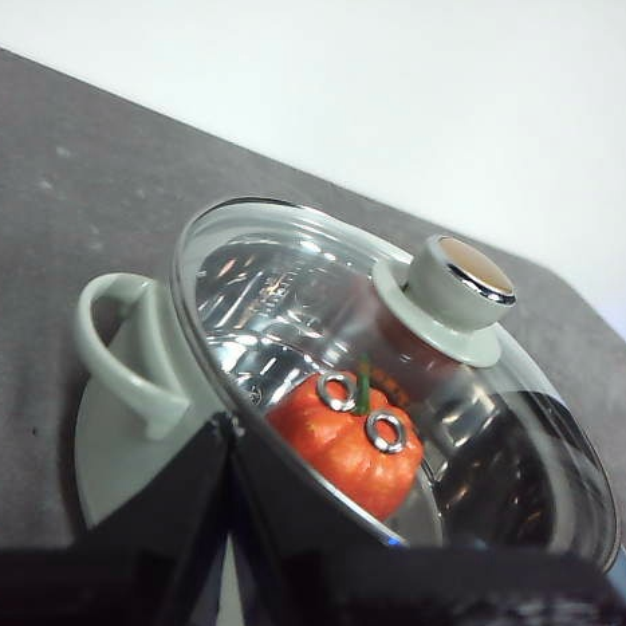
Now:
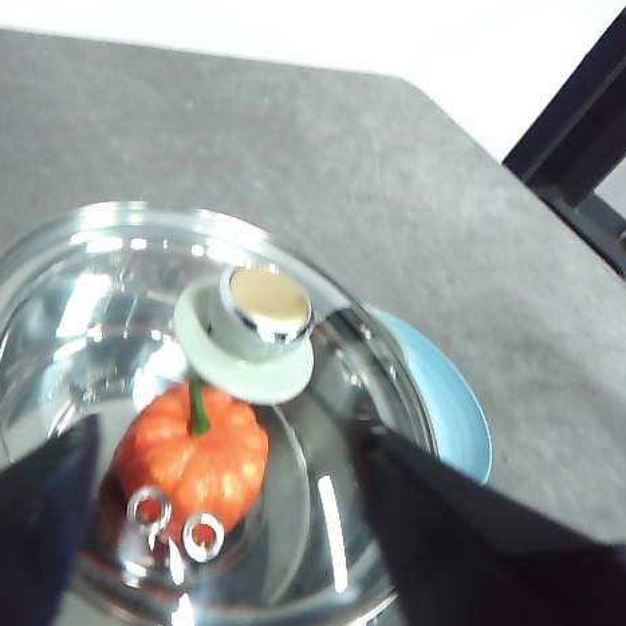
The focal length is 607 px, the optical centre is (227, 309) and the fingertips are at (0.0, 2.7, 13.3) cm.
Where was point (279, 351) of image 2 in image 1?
[476, 312]
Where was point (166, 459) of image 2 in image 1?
[324, 419]
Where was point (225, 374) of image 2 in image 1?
[419, 323]
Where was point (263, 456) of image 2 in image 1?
[416, 461]
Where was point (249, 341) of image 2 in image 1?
[453, 286]
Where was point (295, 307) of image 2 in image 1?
[498, 283]
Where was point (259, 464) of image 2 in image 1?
[412, 465]
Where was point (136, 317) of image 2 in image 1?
[295, 341]
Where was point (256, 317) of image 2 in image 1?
[461, 269]
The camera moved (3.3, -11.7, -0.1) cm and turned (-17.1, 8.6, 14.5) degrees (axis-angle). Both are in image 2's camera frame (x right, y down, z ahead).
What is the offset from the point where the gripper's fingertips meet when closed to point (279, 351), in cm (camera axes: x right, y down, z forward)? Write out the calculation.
Match in image 1: (476, 312)
Lens distortion: small
With the camera's turn undone = (476, 312) rotated by (17.1, -8.6, -14.5) degrees = (356, 78)
Shift in y = 78 − 351 = -273 px
Pixels from centre = 78 − 309 = -231 px
Depth = (focal length × move down − pixels from centre × move ahead) / shift = (607 × (-11.7) − (-231) × (-0.1)) / (-273) = (-7101.9 − 23.1) / (-273) = -7125 / (-273) = 26.1 cm
Right of the camera = (x − centre x) × depth / focal length = (279 − 227) × 26.1 / 607 = 2.2 cm
Down from the camera = (y − centre y) × depth / focal length = (351 − 309) × 26.1 / 607 = 1.8 cm
Offset = (right, down, depth) − fingertips = (2.2, 1.8, 26.1) − (0.0, 2.7, 13.3) = (2.2, -0.9, 12.8) cm
If I closed now, would that point be between the fingertips? no
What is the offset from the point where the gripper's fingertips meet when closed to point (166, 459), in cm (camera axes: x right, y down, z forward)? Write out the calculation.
Match in image 1: (324, 419)
Lens distortion: small
With the camera's turn undone = (324, 419) rotated by (17.1, -8.6, -14.5) degrees = (233, 222)
Shift in y = 222 − 459 = -237 px
Pixels from centre = 222 − 309 = -87 px
Depth = (focal length × move down − pixels from centre × move ahead) / shift = (607 × (-11.7) − (-87) × (-0.1)) / (-237) = (-7101.9 − 8.7) / (-237) = -7110.6 / (-237) = 30.0 cm
Right of the camera = (x − centre x) × depth / focal length = (166 − 227) × 30.0 / 607 = -3.0 cm
Down from the camera = (y − centre y) × depth / focal length = (459 − 309) × 30.0 / 607 = 7.4 cm
Offset = (right, down, depth) − fingertips = (-3.0, 7.4, 30.0) − (0.0, 2.7, 13.3) = (-3.0, 4.7, 16.7) cm
If I closed now, would that point be between the fingertips? no
